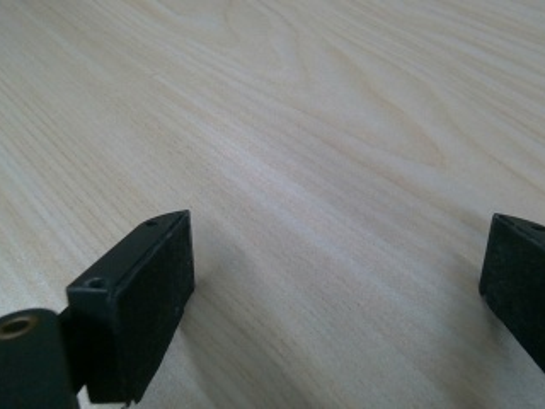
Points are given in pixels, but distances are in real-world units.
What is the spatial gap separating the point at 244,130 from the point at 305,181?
0.098ft

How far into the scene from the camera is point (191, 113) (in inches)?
5.38

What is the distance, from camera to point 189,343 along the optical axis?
9.8cm

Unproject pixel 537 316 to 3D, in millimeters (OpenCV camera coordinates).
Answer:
(52, 22, 68)

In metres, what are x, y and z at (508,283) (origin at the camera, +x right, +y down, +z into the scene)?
(0.051, 0.017, 0.075)

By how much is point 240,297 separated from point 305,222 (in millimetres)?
29

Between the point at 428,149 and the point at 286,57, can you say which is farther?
the point at 286,57

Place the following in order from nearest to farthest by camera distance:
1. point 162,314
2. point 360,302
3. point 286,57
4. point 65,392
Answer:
1. point 65,392
2. point 162,314
3. point 360,302
4. point 286,57

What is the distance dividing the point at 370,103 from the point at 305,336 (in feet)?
0.28

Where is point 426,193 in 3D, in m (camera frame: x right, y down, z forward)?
(0.049, -0.004, 0.115)

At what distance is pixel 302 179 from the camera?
0.12 meters

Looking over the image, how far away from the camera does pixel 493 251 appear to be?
8.0cm

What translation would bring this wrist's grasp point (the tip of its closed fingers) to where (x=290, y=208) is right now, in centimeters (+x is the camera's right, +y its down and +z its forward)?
(-1.2, -0.5, 0.4)

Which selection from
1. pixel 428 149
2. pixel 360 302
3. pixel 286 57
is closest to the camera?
pixel 360 302

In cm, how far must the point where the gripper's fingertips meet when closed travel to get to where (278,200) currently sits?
1.8

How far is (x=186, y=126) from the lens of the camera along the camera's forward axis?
5.25 inches

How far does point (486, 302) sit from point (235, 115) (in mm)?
100

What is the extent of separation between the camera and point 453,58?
0.470 feet

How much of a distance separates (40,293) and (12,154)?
0.177 ft

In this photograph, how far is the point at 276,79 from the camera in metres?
0.14

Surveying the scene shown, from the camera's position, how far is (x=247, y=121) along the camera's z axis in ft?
0.44

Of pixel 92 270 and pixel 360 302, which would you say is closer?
pixel 92 270

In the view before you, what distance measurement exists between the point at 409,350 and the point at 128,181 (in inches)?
3.87

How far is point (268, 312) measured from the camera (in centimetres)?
10.0

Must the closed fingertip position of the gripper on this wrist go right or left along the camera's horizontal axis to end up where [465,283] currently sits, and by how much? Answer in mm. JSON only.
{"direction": "right", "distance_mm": 37}

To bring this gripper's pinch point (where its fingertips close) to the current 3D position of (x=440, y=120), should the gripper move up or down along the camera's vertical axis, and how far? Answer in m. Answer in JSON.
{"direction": "up", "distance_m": 0.037}

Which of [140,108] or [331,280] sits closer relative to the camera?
[331,280]
